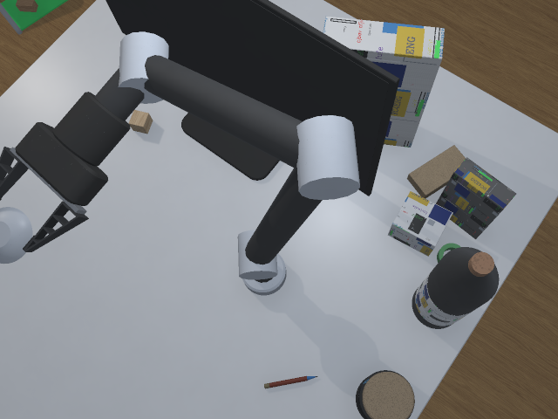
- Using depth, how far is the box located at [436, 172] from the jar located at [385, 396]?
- 17.5 inches
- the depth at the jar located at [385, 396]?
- 34.5 inches
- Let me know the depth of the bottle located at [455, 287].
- 31.2 inches
